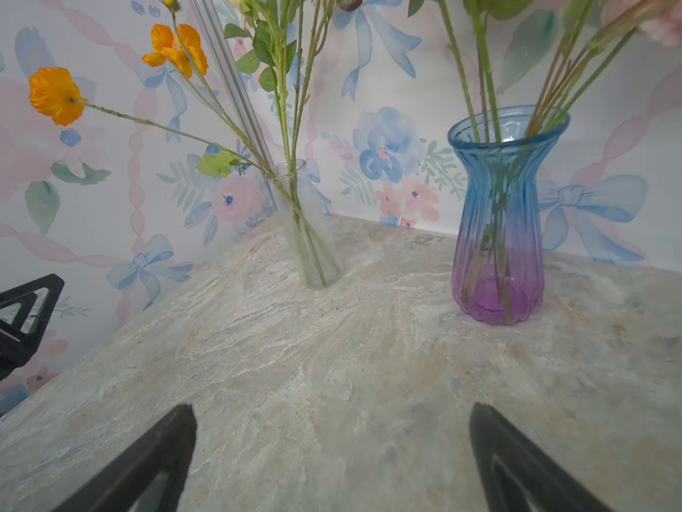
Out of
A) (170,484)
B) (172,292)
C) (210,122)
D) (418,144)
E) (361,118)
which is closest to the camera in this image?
(170,484)

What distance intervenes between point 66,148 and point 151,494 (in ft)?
2.260

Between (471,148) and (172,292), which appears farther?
(172,292)

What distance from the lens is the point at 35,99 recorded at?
332 mm

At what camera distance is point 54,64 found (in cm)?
49.2

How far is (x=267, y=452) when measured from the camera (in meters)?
0.327

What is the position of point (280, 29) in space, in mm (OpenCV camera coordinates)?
(-78, -271, 367)

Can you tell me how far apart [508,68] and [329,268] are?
372mm

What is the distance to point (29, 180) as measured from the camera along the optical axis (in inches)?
19.51

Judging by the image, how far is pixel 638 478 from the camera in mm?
240

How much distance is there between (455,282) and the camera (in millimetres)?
408

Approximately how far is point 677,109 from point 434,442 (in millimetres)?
410

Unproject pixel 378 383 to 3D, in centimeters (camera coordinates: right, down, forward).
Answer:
(4.5, 14.6, 35.6)

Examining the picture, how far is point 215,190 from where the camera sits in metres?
0.751

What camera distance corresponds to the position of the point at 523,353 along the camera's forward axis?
33.9cm

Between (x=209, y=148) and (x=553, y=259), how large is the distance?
2.458ft

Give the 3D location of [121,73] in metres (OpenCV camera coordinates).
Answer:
(-0.437, -0.342, 0.564)

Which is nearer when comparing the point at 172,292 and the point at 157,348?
the point at 157,348

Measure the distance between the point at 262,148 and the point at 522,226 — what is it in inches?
26.89

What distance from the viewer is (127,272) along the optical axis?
63.8 cm

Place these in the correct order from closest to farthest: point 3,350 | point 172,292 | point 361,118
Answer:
point 3,350, point 361,118, point 172,292

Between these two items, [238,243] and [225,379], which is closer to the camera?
[225,379]

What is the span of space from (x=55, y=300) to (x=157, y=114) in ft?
1.551
